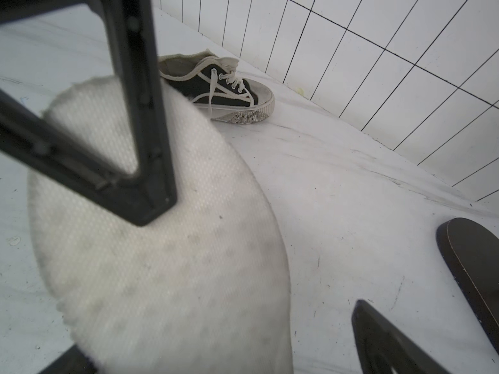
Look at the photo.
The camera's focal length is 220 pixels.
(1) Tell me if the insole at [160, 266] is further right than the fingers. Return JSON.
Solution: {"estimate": false}
